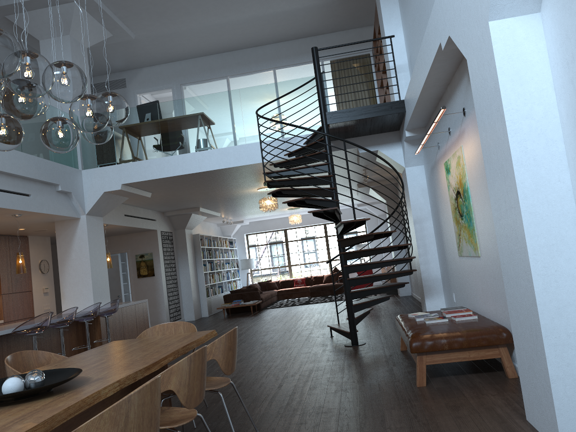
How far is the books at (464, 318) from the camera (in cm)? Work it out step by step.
Opposite edges: (451, 319), (477, 317)
Real size ≈ 27.1 cm
Apparent size = √((477 − 451)² + (319 − 317)²) = 26 px
Focal length ≈ 500 px
Depth = focal length × real size / apparent size = 500 × 27.1 / 26 = 521.2 cm
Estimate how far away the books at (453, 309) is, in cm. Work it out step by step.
Opposite edges: (440, 310), (467, 307)
Real size ≈ 30.6 cm
Apparent size = √((467 − 440)² + (310 − 307)²) = 27 px
Depth = focal length × real size / apparent size = 500 × 30.6 / 27 = 566.7 cm
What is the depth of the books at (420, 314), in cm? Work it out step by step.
Opposite edges: (408, 315), (429, 313)
Real size ≈ 24.9 cm
Apparent size = √((429 − 408)² + (315 − 313)²) = 21 px
Depth = focal length × real size / apparent size = 500 × 24.9 / 21 = 592.9 cm
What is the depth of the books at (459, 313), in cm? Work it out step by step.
Opposite edges: (442, 314), (471, 311)
Real size ≈ 32.9 cm
Apparent size = √((471 − 442)² + (314 − 311)²) = 29 px
Depth = focal length × real size / apparent size = 500 × 32.9 / 29 = 567.2 cm
